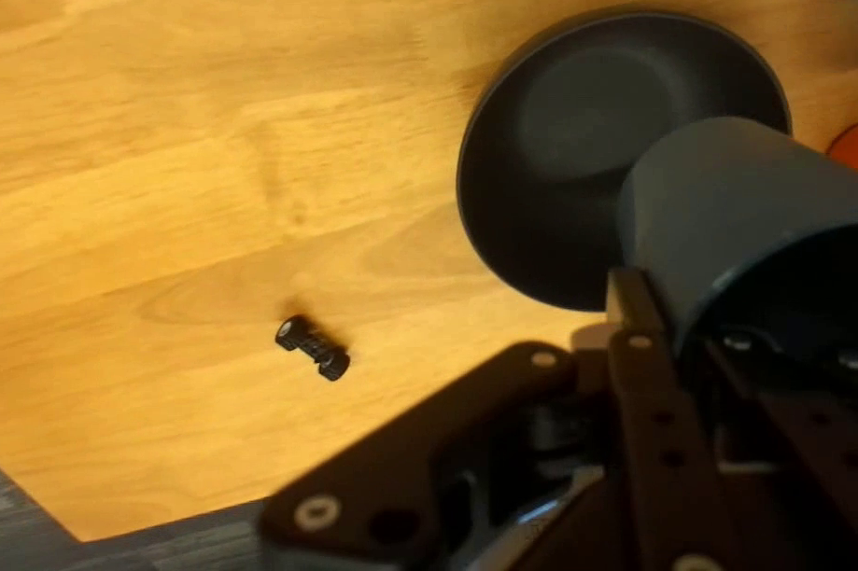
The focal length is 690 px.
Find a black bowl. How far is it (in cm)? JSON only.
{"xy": [619, 77], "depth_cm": 37.5}
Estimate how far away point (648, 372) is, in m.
0.113
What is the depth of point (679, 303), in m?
0.142
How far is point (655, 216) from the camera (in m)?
0.170
